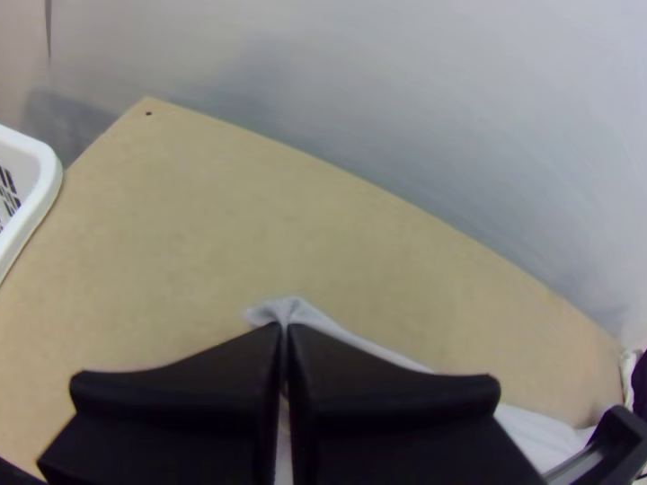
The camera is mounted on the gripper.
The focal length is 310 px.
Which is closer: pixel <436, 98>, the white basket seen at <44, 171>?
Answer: the white basket seen at <44, 171>
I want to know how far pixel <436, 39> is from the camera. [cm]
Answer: 28.4 centimeters
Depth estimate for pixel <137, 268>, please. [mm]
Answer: 180 millimeters
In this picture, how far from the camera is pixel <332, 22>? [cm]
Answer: 29.5 centimeters
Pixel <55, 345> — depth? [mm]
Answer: 129 millimeters
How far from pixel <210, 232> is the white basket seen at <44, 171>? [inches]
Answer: 6.1 inches
